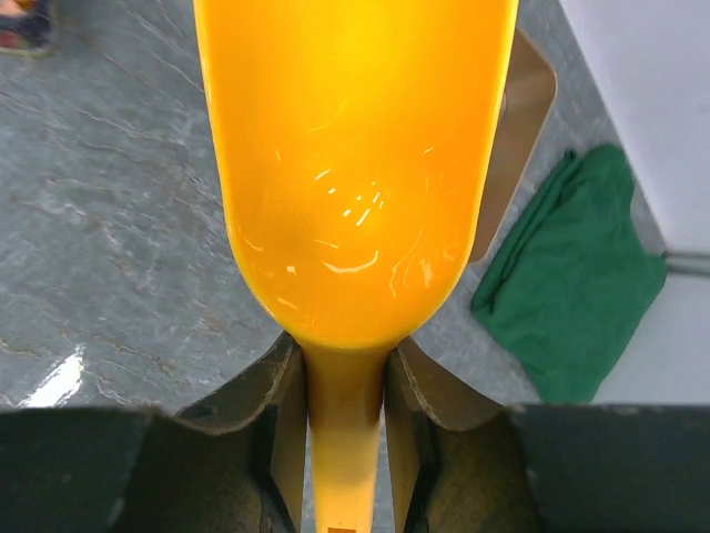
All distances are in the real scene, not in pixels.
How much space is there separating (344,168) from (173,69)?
0.806 ft

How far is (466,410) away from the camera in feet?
0.251

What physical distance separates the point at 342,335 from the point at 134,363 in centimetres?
23.5

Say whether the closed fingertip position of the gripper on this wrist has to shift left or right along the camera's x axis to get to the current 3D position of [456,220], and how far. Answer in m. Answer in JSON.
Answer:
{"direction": "right", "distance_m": 0.026}

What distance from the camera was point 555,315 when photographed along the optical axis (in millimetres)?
441

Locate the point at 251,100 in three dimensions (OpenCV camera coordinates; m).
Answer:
(-0.020, -0.033, 0.086)

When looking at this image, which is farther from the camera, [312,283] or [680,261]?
[680,261]

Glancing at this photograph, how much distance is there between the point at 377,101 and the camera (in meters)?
0.084

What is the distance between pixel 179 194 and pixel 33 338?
0.404ft

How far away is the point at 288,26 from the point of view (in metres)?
0.078

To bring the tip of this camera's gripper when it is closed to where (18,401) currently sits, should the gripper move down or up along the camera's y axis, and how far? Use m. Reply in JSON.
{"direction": "down", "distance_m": 0.060}

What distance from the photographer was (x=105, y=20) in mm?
259

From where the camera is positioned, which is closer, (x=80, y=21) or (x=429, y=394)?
(x=429, y=394)

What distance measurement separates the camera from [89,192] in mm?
265

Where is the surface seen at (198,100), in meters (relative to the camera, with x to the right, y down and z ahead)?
(-0.103, -0.111, 0.287)

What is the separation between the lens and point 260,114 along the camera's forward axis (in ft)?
0.286

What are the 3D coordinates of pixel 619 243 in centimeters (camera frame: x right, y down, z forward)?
(29.8, -2.7, 48.0)

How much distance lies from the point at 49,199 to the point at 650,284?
613 millimetres

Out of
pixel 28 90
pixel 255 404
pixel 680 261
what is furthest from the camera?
pixel 680 261

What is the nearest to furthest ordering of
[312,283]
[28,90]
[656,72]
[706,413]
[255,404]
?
[706,413], [255,404], [312,283], [28,90], [656,72]

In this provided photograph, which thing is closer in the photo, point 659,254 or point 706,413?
point 706,413

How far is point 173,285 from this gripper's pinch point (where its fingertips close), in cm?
18.8

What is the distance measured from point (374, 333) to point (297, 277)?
0.024m

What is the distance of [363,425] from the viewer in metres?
0.126

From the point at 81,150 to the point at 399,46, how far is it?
253mm

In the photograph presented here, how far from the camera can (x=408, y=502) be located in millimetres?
80

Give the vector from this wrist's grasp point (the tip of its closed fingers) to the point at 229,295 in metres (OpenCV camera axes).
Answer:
(-0.087, 0.000, 0.163)
